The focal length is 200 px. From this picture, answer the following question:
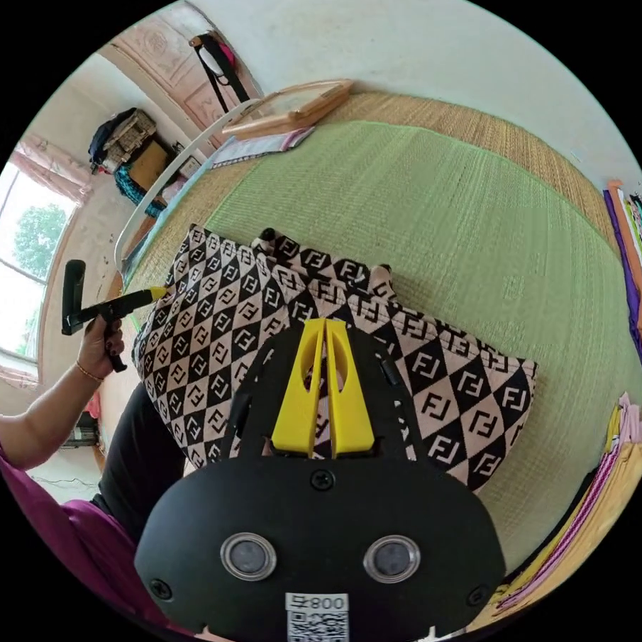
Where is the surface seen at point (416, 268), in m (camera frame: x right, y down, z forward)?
(0.133, -0.074, 0.257)

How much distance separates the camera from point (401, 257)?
0.27m

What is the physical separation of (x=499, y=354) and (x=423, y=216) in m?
0.23

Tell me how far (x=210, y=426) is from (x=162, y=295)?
0.947 ft

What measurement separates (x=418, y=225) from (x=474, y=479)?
0.35m

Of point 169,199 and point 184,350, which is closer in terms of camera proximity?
point 184,350

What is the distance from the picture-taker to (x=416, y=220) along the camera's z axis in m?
0.27

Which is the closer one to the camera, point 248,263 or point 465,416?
point 465,416

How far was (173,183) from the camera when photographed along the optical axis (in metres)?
1.34

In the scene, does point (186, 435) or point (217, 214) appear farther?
point (217, 214)

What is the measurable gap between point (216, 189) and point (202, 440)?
646mm

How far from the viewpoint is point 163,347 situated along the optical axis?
303 mm

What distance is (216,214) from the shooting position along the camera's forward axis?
43.8 centimetres

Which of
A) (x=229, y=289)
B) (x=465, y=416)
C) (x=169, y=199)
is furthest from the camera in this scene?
(x=169, y=199)

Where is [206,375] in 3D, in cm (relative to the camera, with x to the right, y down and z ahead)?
(-17.5, 8.1, 27.0)

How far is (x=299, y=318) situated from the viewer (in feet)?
0.86

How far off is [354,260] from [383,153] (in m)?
0.28

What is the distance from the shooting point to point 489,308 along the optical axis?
21.2 cm

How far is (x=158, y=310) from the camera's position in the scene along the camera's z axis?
1.120ft

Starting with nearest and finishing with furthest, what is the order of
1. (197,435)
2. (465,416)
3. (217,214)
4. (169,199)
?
1. (465,416)
2. (197,435)
3. (217,214)
4. (169,199)

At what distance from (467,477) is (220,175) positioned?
0.88 m

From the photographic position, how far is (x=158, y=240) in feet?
1.74

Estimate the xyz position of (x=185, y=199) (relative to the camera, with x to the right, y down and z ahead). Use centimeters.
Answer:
(-48.3, -43.4, 54.6)
